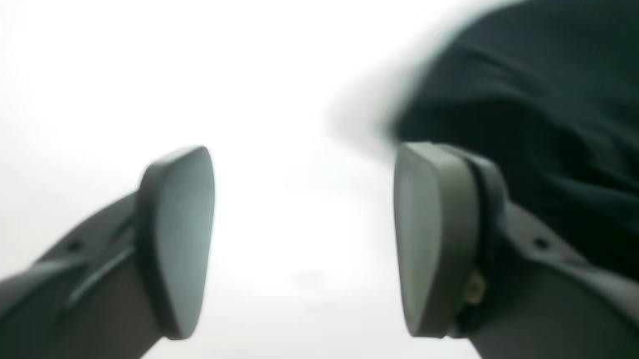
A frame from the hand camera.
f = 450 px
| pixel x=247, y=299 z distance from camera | 25.6 cm. |
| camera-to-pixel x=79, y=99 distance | 27.4 cm. |
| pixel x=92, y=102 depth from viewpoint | 27.4 cm. |
